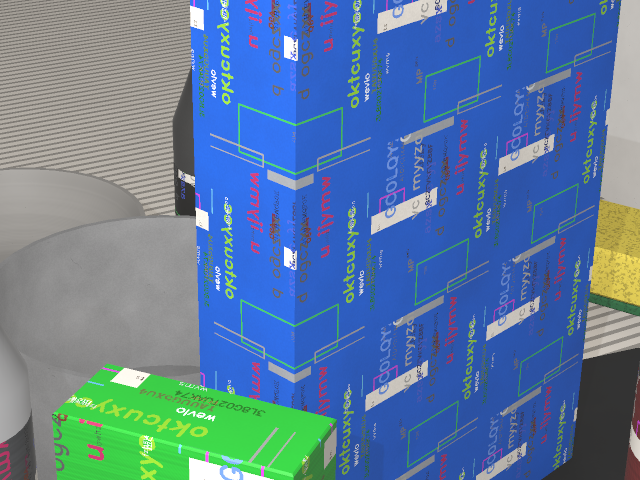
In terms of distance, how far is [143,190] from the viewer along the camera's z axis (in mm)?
1042

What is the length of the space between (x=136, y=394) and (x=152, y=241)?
0.923 ft

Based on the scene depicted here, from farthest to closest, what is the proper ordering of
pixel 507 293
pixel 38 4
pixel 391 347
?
pixel 38 4 → pixel 507 293 → pixel 391 347

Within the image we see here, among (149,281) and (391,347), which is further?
(149,281)

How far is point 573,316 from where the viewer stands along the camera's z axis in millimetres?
700

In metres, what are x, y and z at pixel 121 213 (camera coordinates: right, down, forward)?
(-0.128, -0.017, 0.933)

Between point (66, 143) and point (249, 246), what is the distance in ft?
1.977

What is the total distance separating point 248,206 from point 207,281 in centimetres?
4.7

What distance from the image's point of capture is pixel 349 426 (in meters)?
0.590

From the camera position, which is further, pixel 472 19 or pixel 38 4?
pixel 38 4

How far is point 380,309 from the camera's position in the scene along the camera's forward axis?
22.82 inches

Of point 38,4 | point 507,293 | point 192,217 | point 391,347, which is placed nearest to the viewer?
point 391,347

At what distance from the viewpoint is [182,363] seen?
818 mm

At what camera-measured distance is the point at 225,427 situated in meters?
0.493

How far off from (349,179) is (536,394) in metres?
0.208

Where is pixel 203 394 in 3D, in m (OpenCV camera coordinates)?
(-0.041, 0.054, 0.512)

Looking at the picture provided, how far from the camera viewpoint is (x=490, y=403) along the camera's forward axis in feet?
2.192

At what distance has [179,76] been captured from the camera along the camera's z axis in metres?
1.258

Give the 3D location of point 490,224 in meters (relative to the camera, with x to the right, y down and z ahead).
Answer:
(0.073, -0.007, 0.620)

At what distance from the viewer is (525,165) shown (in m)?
0.625

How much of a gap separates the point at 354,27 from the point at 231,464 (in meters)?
0.159

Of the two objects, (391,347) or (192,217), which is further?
(192,217)

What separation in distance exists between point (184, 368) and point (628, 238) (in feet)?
0.943
